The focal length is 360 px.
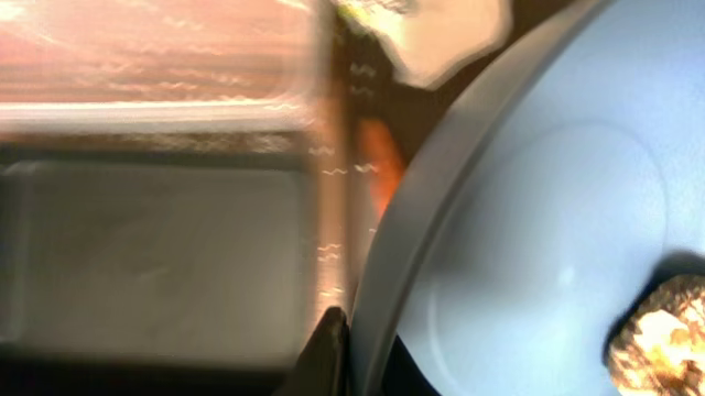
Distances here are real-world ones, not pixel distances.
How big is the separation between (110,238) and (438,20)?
0.996ft

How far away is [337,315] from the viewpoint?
8.5 centimetres

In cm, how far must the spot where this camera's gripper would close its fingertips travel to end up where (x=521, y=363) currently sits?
7.6

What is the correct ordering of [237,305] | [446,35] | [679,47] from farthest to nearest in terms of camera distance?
[237,305]
[446,35]
[679,47]

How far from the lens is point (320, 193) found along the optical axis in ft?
0.92

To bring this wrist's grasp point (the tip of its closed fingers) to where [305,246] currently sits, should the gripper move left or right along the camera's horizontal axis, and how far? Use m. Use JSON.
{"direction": "left", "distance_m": 0.038}

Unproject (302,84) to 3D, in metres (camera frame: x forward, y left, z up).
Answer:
(0.282, 0.042, 0.090)

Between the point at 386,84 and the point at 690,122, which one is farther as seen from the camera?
the point at 386,84

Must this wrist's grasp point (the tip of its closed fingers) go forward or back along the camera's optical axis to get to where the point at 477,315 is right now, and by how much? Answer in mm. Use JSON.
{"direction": "forward", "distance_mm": 23}

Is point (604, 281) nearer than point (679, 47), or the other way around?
point (679, 47)

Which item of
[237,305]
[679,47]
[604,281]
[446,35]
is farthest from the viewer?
[237,305]

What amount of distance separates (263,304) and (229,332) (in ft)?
0.12

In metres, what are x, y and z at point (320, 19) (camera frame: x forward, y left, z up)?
(0.283, 0.028, 0.142)

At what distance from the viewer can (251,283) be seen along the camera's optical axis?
281 mm

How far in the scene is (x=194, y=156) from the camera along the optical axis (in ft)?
0.93

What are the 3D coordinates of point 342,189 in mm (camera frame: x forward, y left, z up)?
(280, 10, 7)

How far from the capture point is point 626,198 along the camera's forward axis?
0.415 feet

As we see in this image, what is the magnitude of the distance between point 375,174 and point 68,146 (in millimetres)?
248

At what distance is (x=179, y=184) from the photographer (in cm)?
28.4

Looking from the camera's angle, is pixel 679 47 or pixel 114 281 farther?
pixel 114 281

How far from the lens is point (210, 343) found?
0.28 m

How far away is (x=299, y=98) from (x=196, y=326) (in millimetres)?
198

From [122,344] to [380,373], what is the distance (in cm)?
30.7

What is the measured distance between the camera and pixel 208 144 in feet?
0.93

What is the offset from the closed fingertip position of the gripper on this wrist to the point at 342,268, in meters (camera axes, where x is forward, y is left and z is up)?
(0.184, 0.009, -0.021)

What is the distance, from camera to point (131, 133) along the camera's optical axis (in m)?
0.28
